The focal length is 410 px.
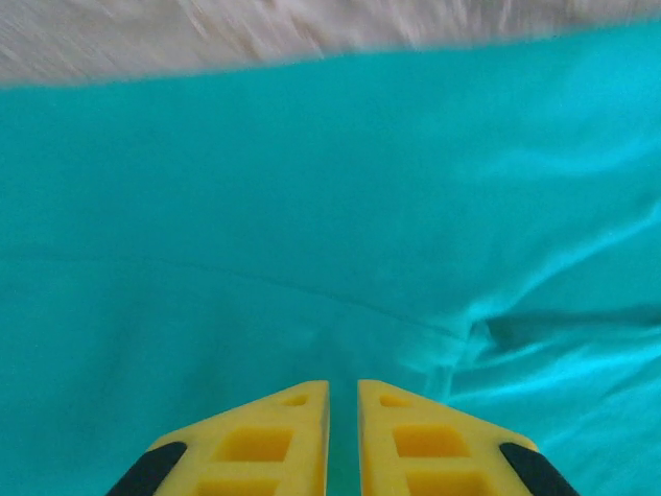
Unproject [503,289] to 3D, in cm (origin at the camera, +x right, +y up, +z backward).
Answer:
(5.8, -1.4, -13.5)

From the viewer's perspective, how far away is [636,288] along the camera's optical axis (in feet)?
0.467

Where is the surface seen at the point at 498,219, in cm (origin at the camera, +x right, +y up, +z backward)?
(5.7, 1.0, -13.8)

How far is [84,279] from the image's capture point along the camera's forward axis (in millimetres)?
120

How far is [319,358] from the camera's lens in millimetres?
125

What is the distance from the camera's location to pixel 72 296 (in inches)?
4.70

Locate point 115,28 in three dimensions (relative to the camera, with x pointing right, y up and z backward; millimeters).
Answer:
(-69, 70, -131)

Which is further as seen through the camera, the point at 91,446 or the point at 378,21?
the point at 378,21

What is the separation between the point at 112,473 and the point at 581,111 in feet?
0.635

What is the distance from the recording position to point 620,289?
0.141 meters

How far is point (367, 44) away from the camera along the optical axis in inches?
5.55

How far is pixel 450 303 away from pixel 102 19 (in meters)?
0.144

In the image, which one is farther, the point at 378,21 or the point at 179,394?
the point at 378,21

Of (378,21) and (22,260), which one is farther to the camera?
(378,21)

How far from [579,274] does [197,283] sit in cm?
12.7

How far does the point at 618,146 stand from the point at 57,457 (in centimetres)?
20.9

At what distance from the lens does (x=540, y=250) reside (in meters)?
0.139

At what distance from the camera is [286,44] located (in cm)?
13.7

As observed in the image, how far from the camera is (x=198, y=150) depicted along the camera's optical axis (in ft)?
0.419

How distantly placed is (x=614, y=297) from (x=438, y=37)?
111 mm

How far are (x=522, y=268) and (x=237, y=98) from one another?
4.31 inches
